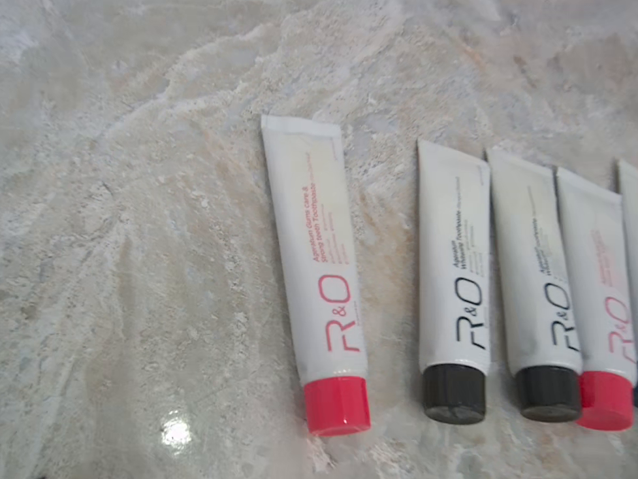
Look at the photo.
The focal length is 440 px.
To line the white toothpaste tube at pixel x=454, y=177 up horizontally with the red cap at pixel x=337, y=400 in the image, which way should it slide, left or right?
Options: left | right
-> left
If the white toothpaste tube at pixel x=454, y=177 slid into the red cap at pixel x=337, y=400, which way would the red cap at pixel x=337, y=400 get knocked from the camera's view, left or right?
Options: right | left
-> left
If you pan a magnifier downward starting at the photo's top edge, which of the red cap at pixel x=337, y=400 or the white toothpaste tube at pixel x=454, y=177 does it pass over first?
Options: the white toothpaste tube | the red cap
-> the white toothpaste tube
